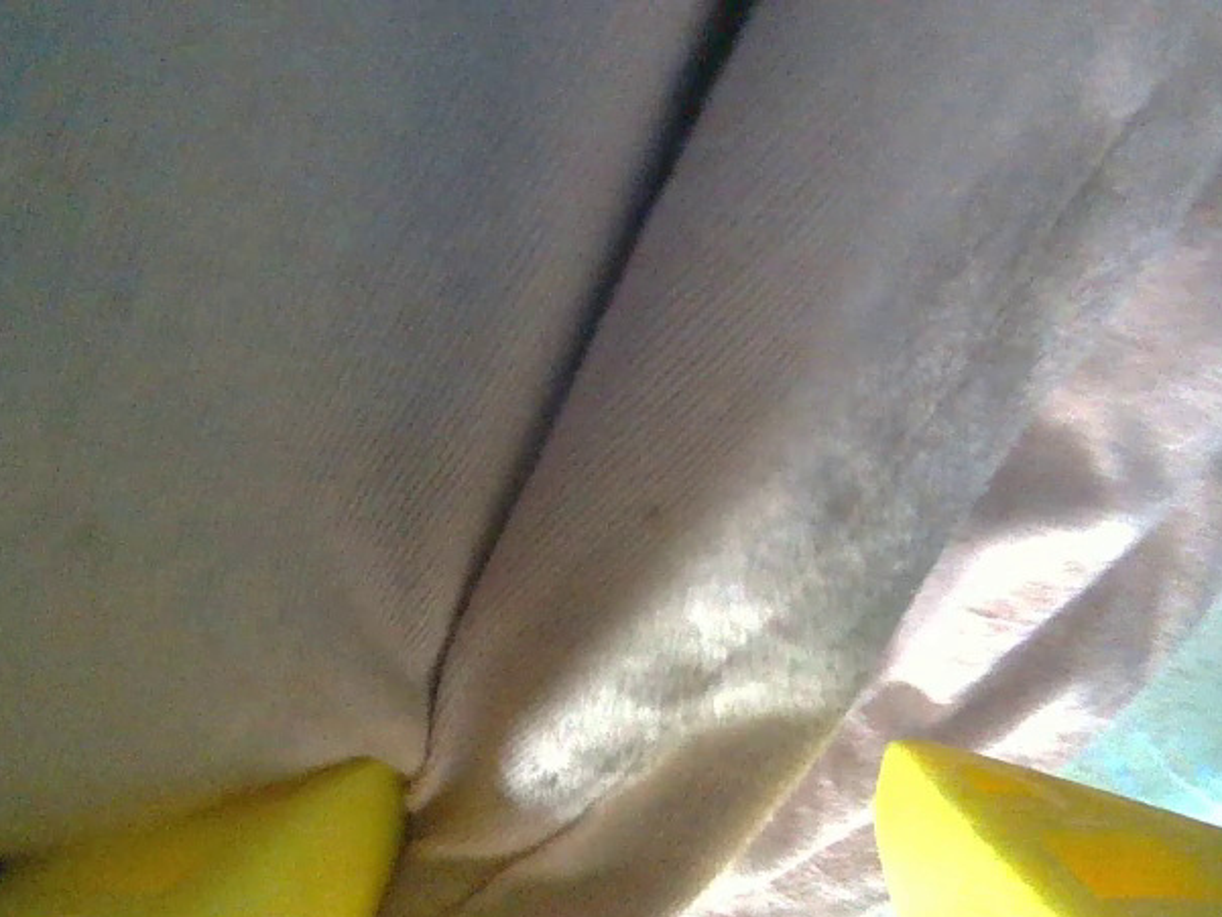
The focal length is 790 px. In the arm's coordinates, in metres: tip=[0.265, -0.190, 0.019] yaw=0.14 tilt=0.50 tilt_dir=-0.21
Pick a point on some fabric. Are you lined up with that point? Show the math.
Fabric: pixel (456, 438)
Where the gripper would land: (626, 777)
Gap right in the picture ≈ -0.012 m
Gap up in the picture ≈ 0.046 m
Picture right, in the arm's axes = (cos(yaw), sin(yaw)) = (cos(0.14), sin(0.14)) = (0.990, 0.140)
Picture up, in the arm's axes = (-sin(yaw), cos(yaw)) = (-0.140, 0.990)
Move = gap right × picture right + gap up × picture up = -0.012 × (0.990, 0.140) + 0.046 × (-0.140, 0.990) = (-0.018, 0.044) m
Target = tip + move = (0.265, -0.190) + (-0.018, 0.044) = (0.247, -0.146) m
Distance to move = √((-0.018)² + 0.044²) = 0.048 m
Lined up (within 0.02 m)? 0.048 ≥ 0.02, so no
